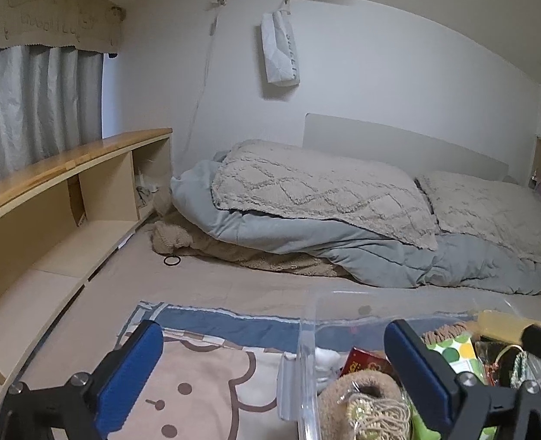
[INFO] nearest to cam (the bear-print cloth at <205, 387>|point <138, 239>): The bear-print cloth at <205, 387>.
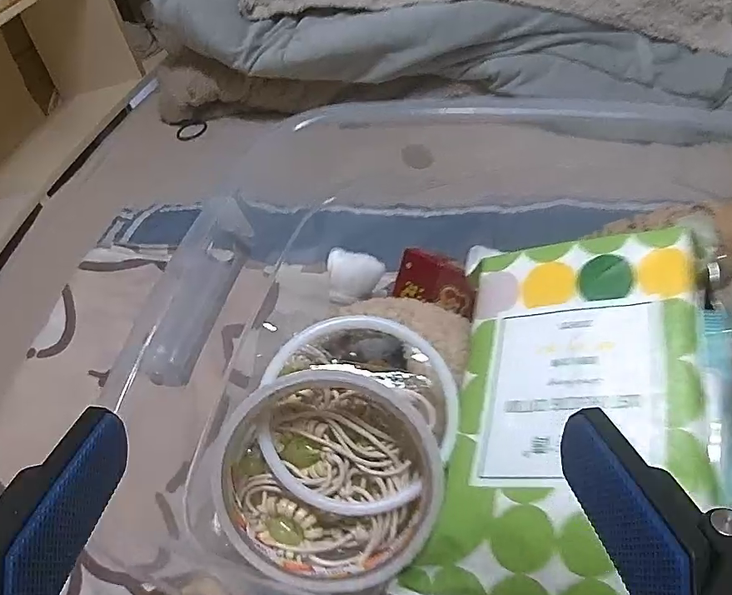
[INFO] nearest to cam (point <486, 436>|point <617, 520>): Point <617, 520>.
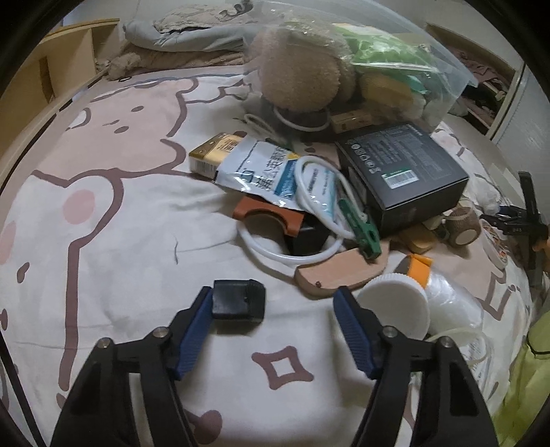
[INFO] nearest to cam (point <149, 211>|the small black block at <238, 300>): The small black block at <238, 300>.
